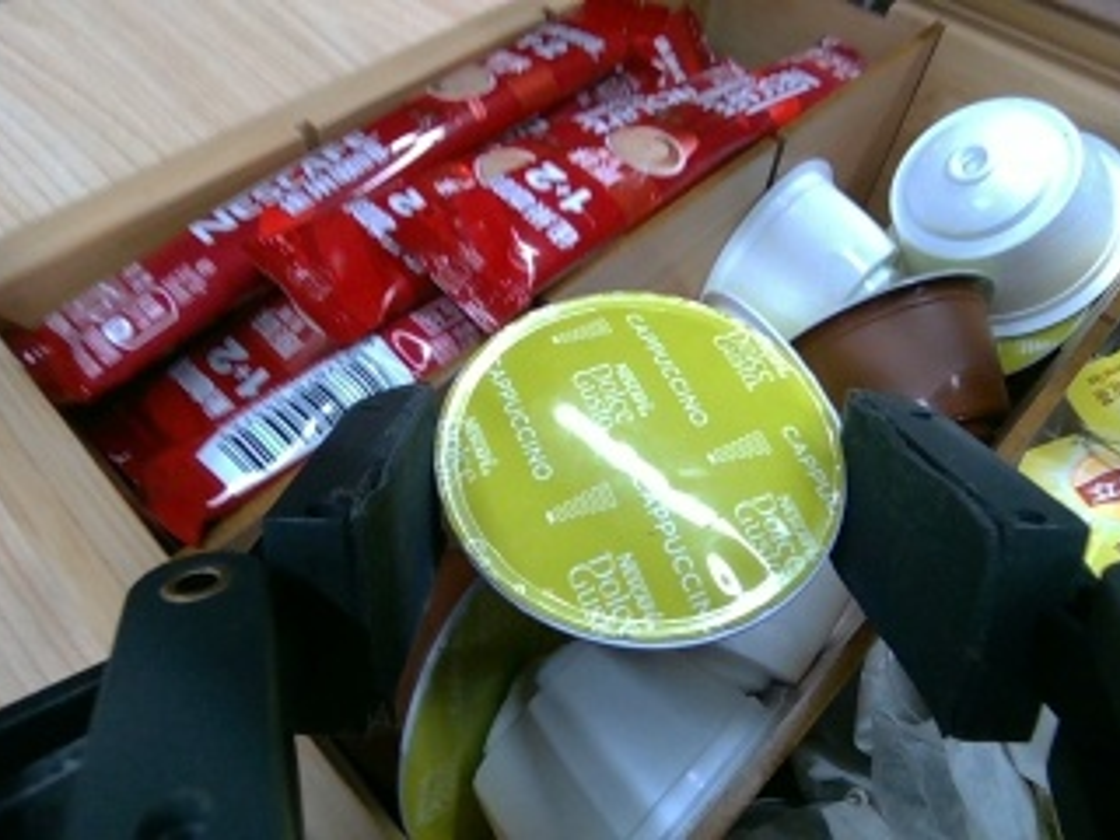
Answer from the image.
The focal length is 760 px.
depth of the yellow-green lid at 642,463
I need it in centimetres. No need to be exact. Its depth is about 9 centimetres.
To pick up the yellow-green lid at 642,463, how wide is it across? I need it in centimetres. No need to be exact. Approximately 5 centimetres.
